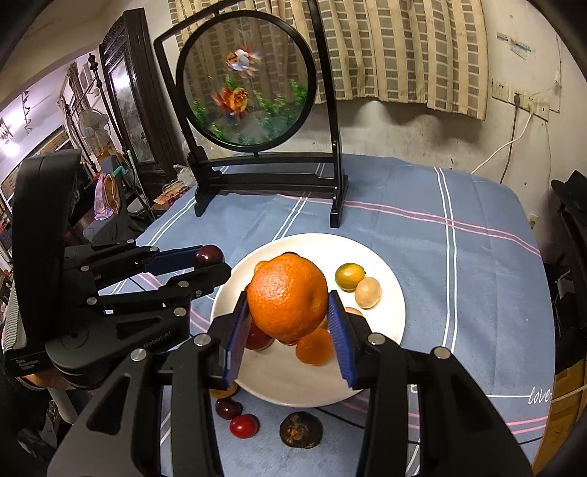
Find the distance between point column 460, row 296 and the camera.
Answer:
Roughly 24.5 cm from the viewpoint.
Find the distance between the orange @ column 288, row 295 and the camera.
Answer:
Roughly 9.6 cm from the viewpoint.
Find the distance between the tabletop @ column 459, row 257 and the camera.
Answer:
Roughly 28.4 cm from the viewpoint.
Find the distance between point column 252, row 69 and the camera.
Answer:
Roughly 30.5 cm from the viewpoint.
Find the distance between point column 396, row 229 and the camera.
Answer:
Roughly 36.0 cm from the viewpoint.
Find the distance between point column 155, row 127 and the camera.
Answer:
Roughly 118.3 cm from the viewpoint.
